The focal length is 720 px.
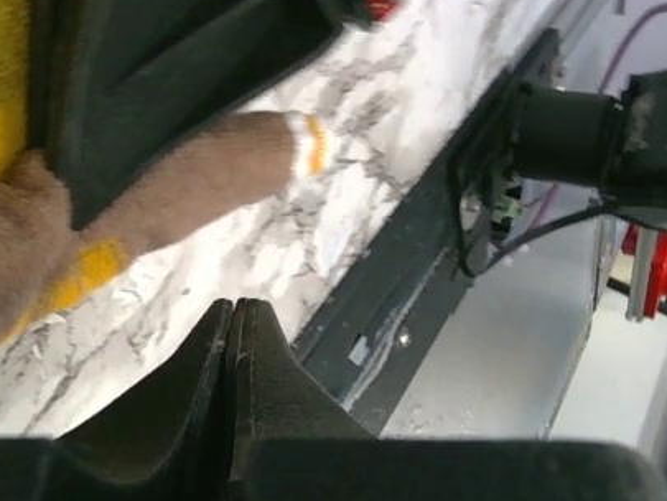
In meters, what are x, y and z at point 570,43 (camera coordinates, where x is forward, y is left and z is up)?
(0.596, -0.193, 0.169)

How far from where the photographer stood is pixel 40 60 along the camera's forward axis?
0.480 ft

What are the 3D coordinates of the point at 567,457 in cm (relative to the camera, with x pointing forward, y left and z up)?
(3.5, -1.1, -1.0)

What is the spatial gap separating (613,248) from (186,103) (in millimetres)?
1016

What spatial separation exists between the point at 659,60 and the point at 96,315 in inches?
27.56

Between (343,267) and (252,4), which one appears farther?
(343,267)

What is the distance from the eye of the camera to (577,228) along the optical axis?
793mm

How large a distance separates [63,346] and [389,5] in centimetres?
12.6

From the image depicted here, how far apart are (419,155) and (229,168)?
0.216m

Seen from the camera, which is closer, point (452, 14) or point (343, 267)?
point (343, 267)

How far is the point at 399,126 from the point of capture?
0.357 metres

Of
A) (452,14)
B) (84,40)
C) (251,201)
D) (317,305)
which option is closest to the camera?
(84,40)

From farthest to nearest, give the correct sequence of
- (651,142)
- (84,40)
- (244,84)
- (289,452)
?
(651,142) > (244,84) > (84,40) > (289,452)

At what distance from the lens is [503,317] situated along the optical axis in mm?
599

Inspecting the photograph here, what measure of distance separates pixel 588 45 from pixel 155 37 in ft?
1.928

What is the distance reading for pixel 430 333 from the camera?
458mm

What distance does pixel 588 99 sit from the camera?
46.4 centimetres

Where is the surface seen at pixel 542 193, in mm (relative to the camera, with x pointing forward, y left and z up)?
(561, -159, 44)

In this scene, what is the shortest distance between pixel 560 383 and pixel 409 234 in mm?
589

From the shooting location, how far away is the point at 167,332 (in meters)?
0.235

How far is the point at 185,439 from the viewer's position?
7.5cm

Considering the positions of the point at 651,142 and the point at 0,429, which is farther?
the point at 651,142

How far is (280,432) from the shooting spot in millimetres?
80
